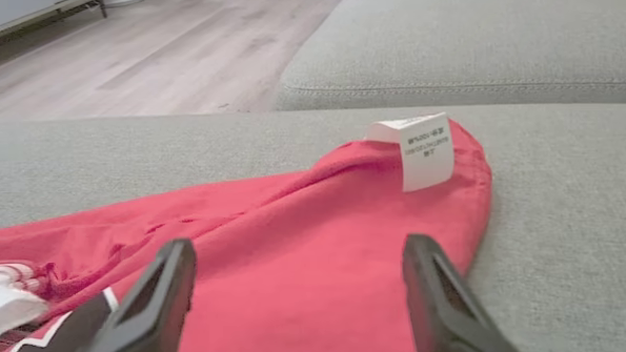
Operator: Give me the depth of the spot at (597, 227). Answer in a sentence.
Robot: The depth is 24.3cm.
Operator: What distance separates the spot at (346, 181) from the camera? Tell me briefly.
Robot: 23.5cm or so.
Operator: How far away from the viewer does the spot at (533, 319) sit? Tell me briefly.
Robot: Close to 19.8cm.
